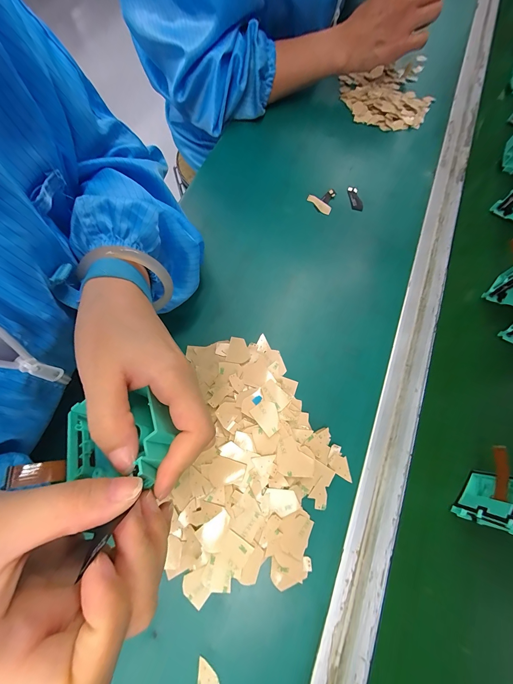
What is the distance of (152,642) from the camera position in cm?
20.6

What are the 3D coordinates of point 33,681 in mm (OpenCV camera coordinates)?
(-72, 110, 88)

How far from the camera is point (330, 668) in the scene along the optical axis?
20.0 cm

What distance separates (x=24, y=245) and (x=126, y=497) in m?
0.155

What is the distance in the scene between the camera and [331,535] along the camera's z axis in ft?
0.753

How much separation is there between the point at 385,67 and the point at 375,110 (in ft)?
0.251

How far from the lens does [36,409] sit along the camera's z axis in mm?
200

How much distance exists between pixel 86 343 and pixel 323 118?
1.526ft

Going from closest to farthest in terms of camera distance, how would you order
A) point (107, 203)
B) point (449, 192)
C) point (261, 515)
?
point (107, 203)
point (261, 515)
point (449, 192)

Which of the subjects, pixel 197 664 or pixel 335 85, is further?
pixel 335 85

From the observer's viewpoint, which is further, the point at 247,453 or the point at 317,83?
the point at 317,83

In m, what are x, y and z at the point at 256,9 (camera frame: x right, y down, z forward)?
(0.000, -0.418, 0.343)

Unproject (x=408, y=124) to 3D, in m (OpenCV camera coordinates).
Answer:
(0.222, -0.318, 0.398)

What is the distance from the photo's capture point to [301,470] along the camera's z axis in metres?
0.235

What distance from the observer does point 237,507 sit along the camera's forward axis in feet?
0.744

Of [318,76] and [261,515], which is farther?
[318,76]

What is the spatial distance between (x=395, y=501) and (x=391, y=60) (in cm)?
57.8

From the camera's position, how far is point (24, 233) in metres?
0.161

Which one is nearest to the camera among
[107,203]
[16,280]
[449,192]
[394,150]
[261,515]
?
[16,280]

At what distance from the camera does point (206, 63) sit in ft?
1.131

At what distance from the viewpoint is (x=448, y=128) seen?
0.396 metres

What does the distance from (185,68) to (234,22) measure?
7.8cm

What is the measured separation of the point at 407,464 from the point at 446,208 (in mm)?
314
